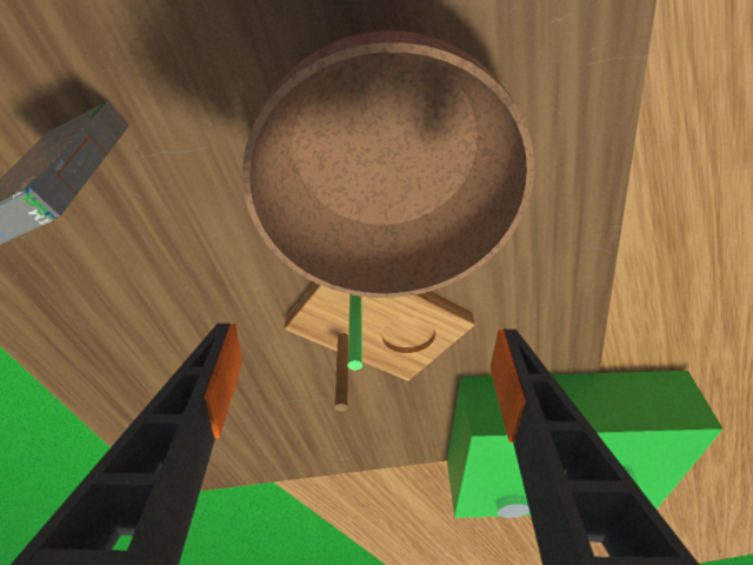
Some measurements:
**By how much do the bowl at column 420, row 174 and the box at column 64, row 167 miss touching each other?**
0.051 m

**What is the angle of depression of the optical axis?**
48°

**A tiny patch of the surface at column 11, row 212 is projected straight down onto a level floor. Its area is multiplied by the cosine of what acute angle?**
0°

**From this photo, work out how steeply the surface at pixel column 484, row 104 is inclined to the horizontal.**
56°

